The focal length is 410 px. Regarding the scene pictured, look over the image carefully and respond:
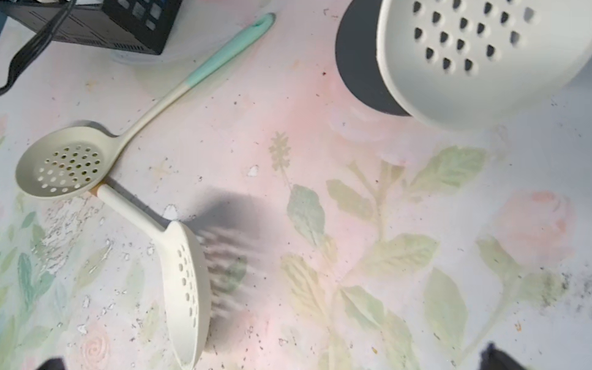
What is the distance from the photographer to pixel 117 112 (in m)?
0.48

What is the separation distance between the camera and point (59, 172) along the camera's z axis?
45.0 cm

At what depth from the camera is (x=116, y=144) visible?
0.46 metres

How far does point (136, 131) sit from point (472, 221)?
13.74 inches

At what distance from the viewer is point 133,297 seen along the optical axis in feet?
1.34

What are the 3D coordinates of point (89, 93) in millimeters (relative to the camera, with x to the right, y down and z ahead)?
(-273, -113, 512)

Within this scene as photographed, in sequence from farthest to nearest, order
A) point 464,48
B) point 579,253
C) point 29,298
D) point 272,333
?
point 29,298 → point 272,333 → point 579,253 → point 464,48

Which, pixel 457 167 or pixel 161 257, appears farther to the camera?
pixel 161 257

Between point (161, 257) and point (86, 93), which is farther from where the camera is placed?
point (86, 93)

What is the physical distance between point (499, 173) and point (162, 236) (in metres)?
0.28

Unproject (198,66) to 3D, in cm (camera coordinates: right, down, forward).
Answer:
(-10.7, -12.1, 43.2)

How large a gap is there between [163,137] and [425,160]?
0.895 feet

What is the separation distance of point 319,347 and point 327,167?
0.13 metres

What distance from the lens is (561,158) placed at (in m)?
0.29

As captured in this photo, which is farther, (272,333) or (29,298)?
(29,298)

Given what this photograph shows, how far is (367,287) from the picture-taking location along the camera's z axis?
1.066 feet

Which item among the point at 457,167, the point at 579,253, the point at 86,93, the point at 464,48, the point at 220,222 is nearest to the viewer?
the point at 464,48

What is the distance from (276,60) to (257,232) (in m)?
0.16

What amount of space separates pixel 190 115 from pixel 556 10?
1.106 ft

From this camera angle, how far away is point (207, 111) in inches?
16.76

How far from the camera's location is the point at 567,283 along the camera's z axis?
279 millimetres

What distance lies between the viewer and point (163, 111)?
17.77 inches

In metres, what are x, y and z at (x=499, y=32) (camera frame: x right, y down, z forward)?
(0.093, -0.066, 0.192)
